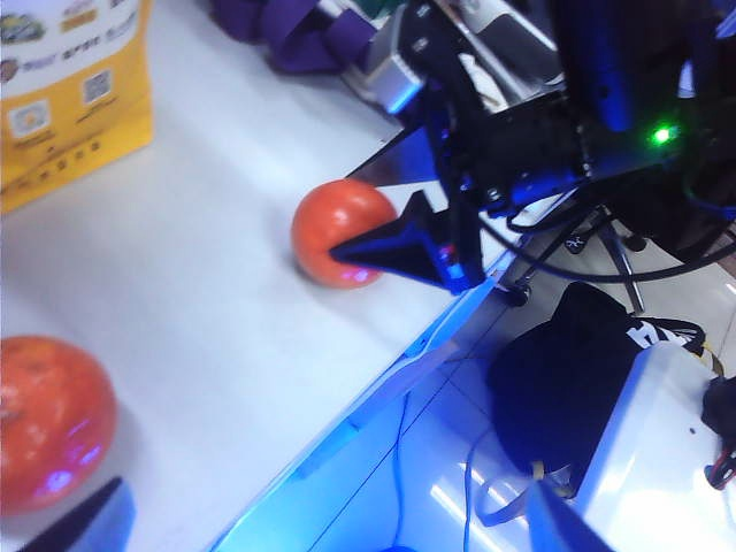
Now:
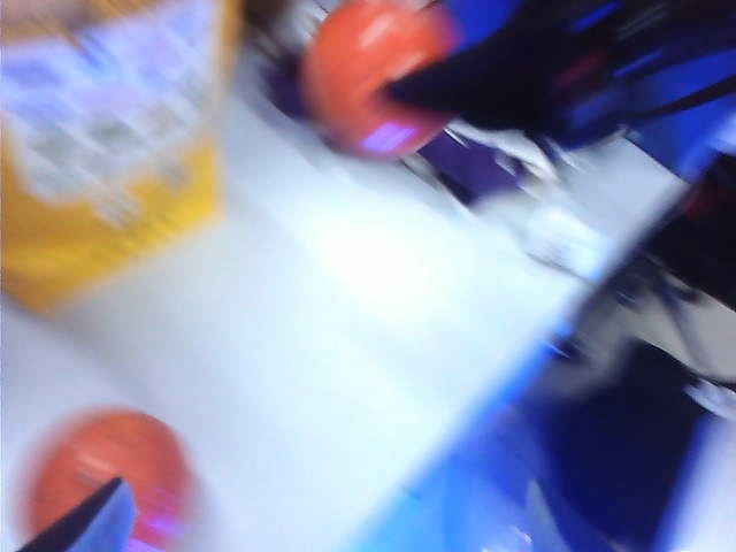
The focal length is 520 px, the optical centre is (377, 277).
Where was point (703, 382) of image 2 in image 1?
[643, 323]
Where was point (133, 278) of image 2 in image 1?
[59, 204]
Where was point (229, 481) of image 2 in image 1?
[170, 412]
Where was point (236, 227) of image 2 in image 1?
[173, 152]
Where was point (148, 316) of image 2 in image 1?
[77, 245]
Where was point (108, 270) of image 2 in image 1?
[30, 195]
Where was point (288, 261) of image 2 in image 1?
[231, 190]
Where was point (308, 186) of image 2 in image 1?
[253, 112]
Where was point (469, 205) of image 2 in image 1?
hidden
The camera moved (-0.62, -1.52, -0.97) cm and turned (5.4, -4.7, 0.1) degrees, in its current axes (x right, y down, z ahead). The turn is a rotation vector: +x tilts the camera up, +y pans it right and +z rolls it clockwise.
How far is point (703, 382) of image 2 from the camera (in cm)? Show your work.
Same point in image 1: (643, 323)
Lens distortion: small
Corrected for the turn = (643, 323) rotated by (-5.4, 4.7, -0.1) degrees = (704, 376)
Shift in y = 376 - 382 = -6 px, too small to triangulate
Depth by eye ≈ 105.6 cm
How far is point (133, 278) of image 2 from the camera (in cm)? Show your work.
Same point in image 1: (59, 204)
Lens distortion: small
Corrected for the turn = (59, 204) rotated by (-5.4, 4.7, -0.1) degrees = (117, 256)
Shift in y = 256 - 278 = -22 px
Pixels from centre = 256 - 277 = -21 px
Depth = (focal length * move down - pixels from centre * move ahead) / shift = (520 * (-1.52) - (-21) * (-0.97)) / (-22) = (-790.4 - 20.37) / (-22) = -810.77 / (-22) = 36.9 cm
